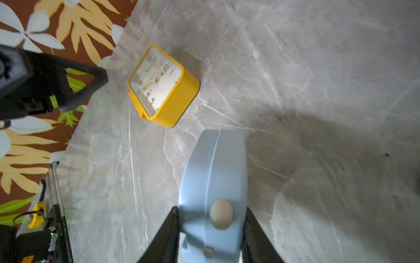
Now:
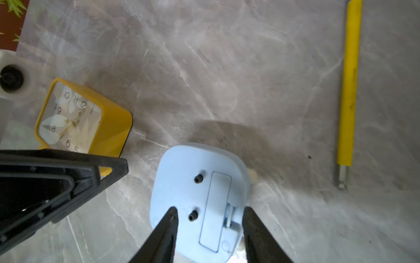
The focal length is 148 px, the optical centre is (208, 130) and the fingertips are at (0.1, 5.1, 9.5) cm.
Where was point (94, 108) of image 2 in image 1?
[174, 71]
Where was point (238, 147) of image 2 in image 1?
[298, 129]
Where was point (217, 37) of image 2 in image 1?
[301, 21]
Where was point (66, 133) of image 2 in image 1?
[148, 87]
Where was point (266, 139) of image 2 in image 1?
[333, 126]
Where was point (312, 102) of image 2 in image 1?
[406, 96]
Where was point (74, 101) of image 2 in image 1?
[159, 63]
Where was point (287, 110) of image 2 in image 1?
[368, 101]
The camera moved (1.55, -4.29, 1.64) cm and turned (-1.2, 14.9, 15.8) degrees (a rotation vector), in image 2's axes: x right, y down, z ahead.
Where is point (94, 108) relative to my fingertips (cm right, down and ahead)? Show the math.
Match in image 1: (174, 71)
Lens distortion: small, but non-square pixels can throw off triangulation
Depth ≈ 20.9 cm
Right of the camera ≈ -16.3 cm
Down from the camera ≈ -2.9 cm
From the fingertips = (right, down, depth) − fingertips = (-16.3, -2.9, 20.9) − (0.1, 5.1, 9.5) = (-16.4, -8.0, 11.4) cm
Would closing now pinch that exact spot? no
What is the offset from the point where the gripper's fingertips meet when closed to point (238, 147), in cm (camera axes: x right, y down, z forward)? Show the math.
Match in image 1: (298, 129)
Lens distortion: small
Corrected for the turn = (298, 129) rotated by (1.2, -14.9, -15.8) degrees = (249, 109)
Parallax in y = 109 − 147 = -38 px
Pixels from centre = 109 − 130 = -21 px
Depth = (focal length × move down − pixels from centre × move ahead) ÷ parallax = (148 × (-4.29) − (-21) × 1.64) ÷ (-38) = (-634.92 − (-34.44)) ÷ (-38) = -600.48 ÷ (-38) = 15.8 cm
Right of the camera = (x − centre x) × depth ÷ focal length = (238 − 208) × 15.8 ÷ 148 = 3.2 cm
Down from the camera = (y − centre y) × depth ÷ focal length = (147 − 130) × 15.8 ÷ 148 = 1.8 cm
From the fingertips = (right, down, depth) − fingertips = (3.2, 1.8, 15.8) − (0.1, 5.1, 9.5) = (3.1, -3.3, 6.3) cm
Would closing now pinch that exact spot? no
